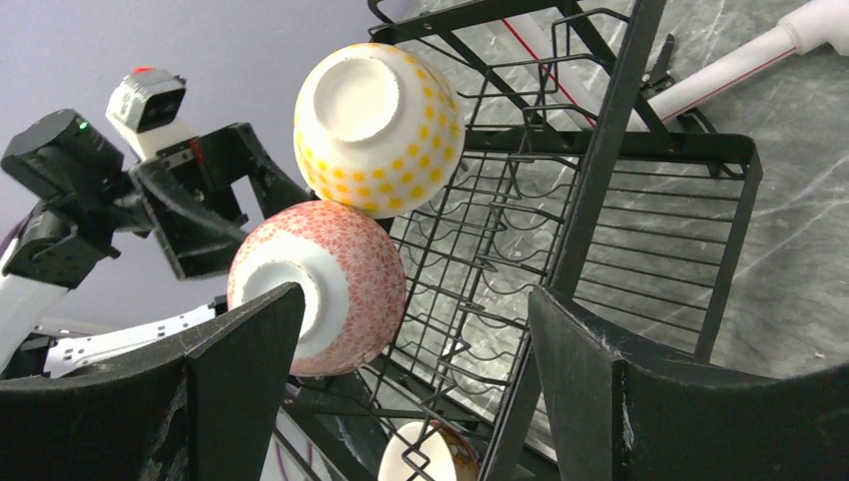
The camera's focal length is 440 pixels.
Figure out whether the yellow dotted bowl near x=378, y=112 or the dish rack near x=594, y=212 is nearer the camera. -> the dish rack
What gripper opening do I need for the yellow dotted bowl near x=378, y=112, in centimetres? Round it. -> 11 cm
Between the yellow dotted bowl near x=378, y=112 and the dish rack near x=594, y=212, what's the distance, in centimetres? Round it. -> 13 cm
